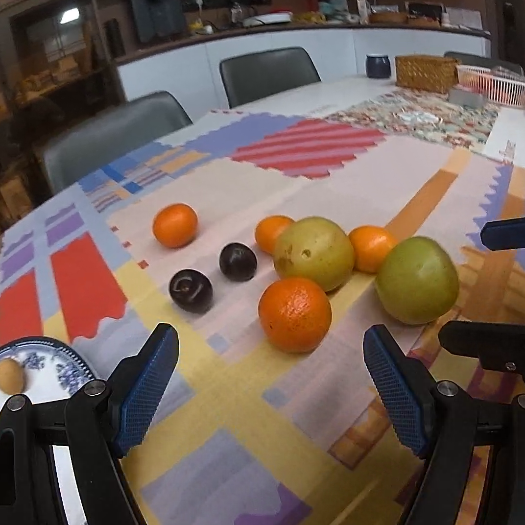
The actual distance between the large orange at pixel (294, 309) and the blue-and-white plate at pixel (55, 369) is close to 16.9 centimetres.
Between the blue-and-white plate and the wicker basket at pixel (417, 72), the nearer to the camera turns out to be the blue-and-white plate.
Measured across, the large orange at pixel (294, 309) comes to 3.7 centimetres.
